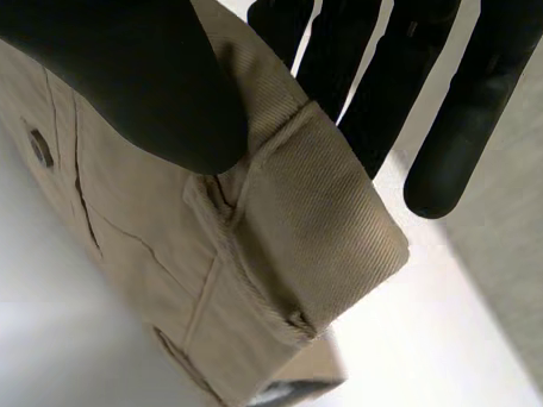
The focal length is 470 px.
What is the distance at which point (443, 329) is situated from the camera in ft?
1.889

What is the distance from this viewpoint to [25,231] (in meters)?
0.304

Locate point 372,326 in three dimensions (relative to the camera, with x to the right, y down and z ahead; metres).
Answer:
(0.104, 0.128, 0.483)

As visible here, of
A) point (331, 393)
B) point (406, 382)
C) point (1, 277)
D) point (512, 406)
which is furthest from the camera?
point (512, 406)

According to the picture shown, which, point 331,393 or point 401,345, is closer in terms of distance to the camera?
point 331,393

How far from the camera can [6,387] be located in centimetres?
25.3

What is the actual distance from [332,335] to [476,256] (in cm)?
37.2

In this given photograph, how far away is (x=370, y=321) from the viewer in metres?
0.486

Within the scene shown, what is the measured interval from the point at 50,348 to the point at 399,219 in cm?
49.3

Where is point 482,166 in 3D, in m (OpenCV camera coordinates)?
(0.312, -0.055, 0.679)

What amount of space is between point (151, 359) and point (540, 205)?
56.6cm

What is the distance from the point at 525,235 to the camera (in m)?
0.654

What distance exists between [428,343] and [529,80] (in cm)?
38.3

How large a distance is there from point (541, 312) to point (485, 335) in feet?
0.293

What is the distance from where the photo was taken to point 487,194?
2.232ft

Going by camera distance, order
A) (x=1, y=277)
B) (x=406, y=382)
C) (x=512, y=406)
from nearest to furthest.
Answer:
(x=1, y=277)
(x=406, y=382)
(x=512, y=406)

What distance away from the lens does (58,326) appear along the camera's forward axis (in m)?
0.286

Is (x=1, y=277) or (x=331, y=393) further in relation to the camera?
(x=331, y=393)

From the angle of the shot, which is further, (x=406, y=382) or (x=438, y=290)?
(x=438, y=290)

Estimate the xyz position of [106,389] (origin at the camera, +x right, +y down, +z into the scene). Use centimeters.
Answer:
(-9.9, 11.2, 28.5)

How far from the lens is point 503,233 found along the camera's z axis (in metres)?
0.673

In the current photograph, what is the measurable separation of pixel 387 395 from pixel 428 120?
441 mm

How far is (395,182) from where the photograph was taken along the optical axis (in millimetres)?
713
